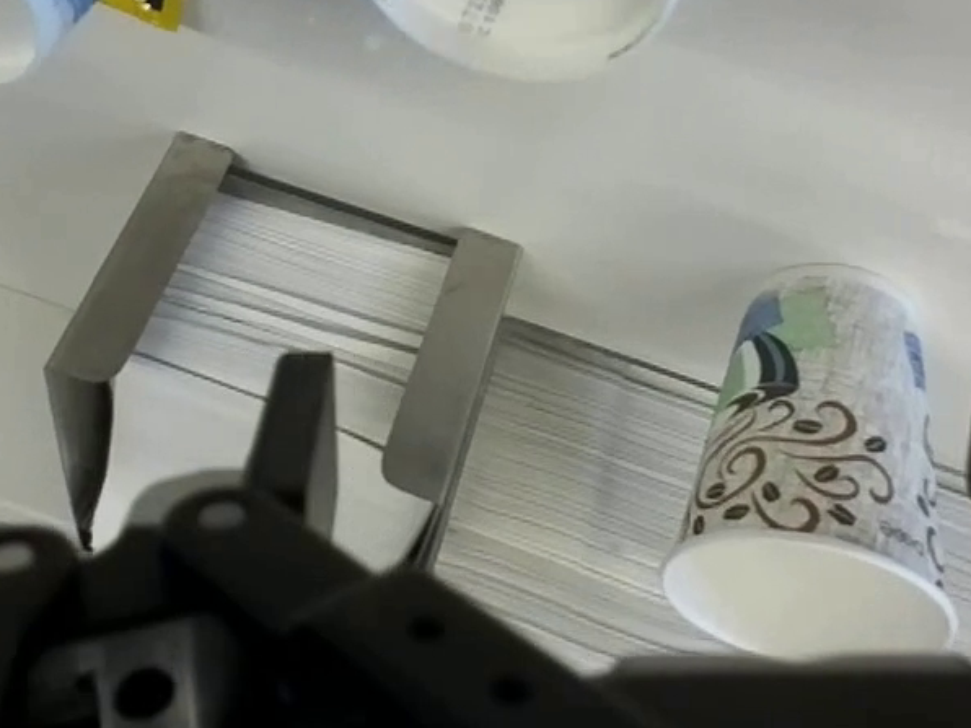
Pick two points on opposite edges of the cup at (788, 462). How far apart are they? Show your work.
True size: about 6.9 cm
Edges: (700, 467), (933, 456)
Size in pixels = sqrt((933 - 700)^2 + (467 - 456)^2) = 233 px
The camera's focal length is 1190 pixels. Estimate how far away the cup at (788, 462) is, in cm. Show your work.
Distance = focal length * true size / size in pixels = 1190 * 6.9 / 233 = 35.2 cm
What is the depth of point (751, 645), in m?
0.392
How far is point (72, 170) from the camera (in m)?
0.503
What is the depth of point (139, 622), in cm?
11.2
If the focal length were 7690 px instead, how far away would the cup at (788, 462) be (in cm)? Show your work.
Distance = focal length * true size / size in pixels = 7690 * 6.9 / 233 = 227.7 cm
